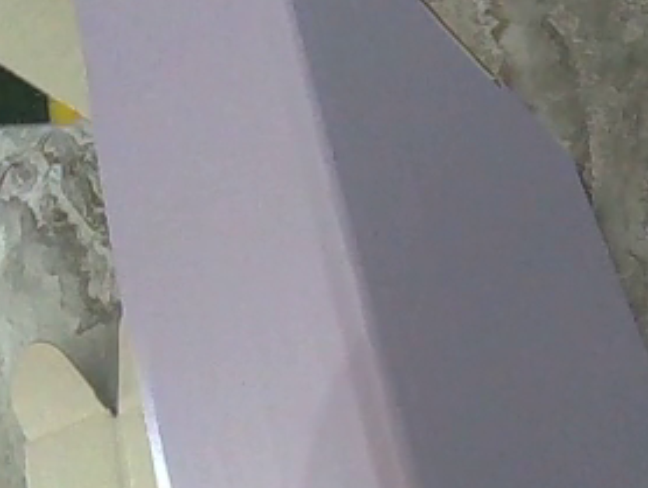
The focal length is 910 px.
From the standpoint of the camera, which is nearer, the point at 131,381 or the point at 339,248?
the point at 339,248

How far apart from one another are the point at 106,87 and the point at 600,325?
0.369ft

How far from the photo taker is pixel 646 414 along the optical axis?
0.645 feet

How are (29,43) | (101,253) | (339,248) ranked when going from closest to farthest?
(339,248) → (29,43) → (101,253)

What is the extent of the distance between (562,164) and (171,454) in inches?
6.19

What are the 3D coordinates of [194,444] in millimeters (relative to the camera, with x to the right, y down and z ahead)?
(-16, 25, 115)

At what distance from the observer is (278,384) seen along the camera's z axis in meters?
0.109

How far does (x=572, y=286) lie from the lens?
0.622 ft

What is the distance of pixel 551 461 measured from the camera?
0.428 feet

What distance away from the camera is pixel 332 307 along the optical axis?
0.353 feet

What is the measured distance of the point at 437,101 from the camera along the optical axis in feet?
0.536

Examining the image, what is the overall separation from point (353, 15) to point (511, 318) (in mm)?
53

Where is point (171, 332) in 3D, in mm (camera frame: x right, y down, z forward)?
(-20, 12, 122)

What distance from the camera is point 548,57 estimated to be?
27.5 centimetres

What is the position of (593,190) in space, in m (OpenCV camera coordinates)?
(0.075, -0.015, 0.252)

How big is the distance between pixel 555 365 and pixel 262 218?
64 millimetres

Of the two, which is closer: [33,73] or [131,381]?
[33,73]

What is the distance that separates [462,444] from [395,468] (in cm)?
1.5

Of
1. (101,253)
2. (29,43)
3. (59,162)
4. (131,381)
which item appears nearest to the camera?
(29,43)

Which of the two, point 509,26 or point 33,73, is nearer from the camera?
point 33,73

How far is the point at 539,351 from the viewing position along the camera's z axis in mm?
150

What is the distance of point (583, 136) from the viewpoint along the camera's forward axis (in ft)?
0.851

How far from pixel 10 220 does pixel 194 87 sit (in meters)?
0.286
